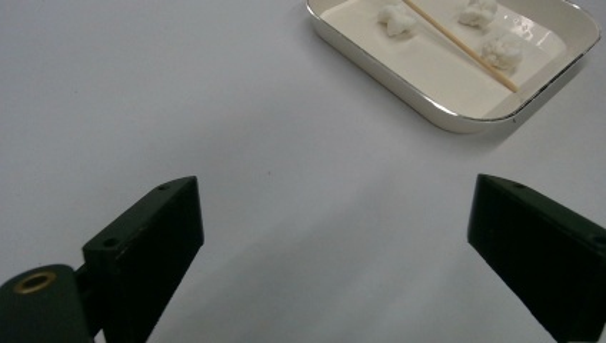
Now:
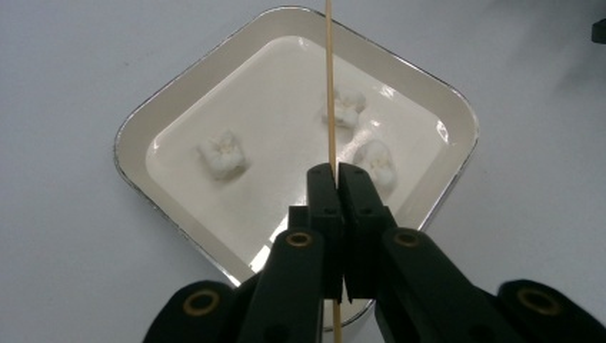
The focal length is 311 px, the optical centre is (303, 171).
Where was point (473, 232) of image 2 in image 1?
[590, 109]
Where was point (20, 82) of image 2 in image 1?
out of view
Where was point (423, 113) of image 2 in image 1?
[542, 30]
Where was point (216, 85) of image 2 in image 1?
out of view
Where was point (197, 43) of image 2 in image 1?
out of view
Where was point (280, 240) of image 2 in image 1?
on the gripper
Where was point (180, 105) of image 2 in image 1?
out of view
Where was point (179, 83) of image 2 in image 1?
out of view
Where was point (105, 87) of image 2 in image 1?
out of view
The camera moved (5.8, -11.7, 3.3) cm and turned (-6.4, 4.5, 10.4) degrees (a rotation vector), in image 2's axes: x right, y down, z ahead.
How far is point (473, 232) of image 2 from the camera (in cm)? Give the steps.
Match in image 1: (590, 109)
Lens distortion: small
Corrected for the turn = (590, 109) rotated by (6.4, -4.5, -10.4) degrees = (539, 29)
Parallax in y = 29 - 232 = -203 px
Pixels from centre = 29 - 171 = -142 px
Depth = (focal length * move down - pixels from centre * move ahead) / parallax = (311 * (-11.7) - (-142) * 3.3) / (-203) = (-3638.7 - (-468.6)) / (-203) = -3170.1 / (-203) = 15.6 cm
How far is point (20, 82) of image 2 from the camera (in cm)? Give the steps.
Match in image 1: out of view, so can't triangulate
Depth ~ 19.3 cm
